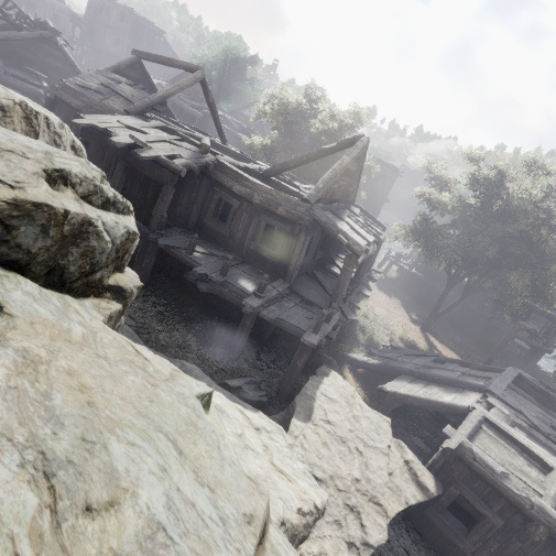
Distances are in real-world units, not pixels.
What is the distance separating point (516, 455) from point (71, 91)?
73.0ft

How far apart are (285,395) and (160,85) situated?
37687mm

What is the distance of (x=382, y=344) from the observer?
2058 centimetres

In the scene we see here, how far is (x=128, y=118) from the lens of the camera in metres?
14.7

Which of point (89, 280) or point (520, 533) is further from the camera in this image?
point (520, 533)

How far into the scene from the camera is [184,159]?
41.7 feet

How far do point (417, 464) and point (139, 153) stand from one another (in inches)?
495

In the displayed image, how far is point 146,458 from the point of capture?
6.34ft

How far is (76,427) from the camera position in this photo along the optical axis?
178cm

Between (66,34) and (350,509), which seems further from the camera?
(66,34)

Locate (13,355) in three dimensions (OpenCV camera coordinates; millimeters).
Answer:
(-1662, 483, 2090)

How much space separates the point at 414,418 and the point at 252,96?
48355mm

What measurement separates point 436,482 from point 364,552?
3648 mm

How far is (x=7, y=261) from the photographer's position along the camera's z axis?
132 inches

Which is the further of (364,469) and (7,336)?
(364,469)

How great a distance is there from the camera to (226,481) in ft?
7.81

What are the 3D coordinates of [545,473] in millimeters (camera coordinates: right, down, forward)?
(7258, 5361, 9972)

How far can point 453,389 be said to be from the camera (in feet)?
44.4

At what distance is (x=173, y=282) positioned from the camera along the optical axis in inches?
595

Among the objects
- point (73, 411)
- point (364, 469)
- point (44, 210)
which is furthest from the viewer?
point (364, 469)

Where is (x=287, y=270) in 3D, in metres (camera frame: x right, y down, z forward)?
(0.33, -0.29, 13.56)

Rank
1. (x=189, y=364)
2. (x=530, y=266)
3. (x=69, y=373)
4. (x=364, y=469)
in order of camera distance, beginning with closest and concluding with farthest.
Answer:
(x=69, y=373) < (x=364, y=469) < (x=189, y=364) < (x=530, y=266)

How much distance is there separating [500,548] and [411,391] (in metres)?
4.92
